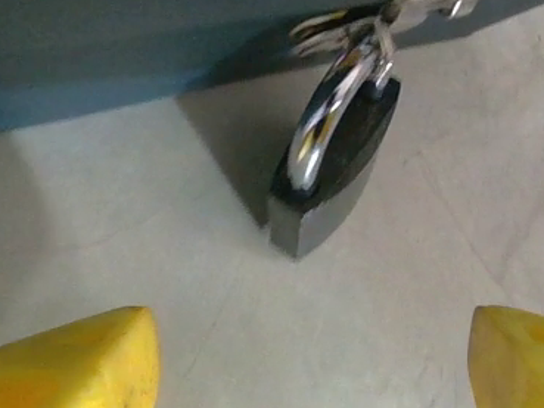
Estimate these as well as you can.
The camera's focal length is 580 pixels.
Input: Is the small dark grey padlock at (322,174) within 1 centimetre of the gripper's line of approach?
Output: No
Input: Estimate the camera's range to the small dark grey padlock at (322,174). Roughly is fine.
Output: Relative to the camera, the small dark grey padlock at (322,174) sits at a depth of 9 centimetres.
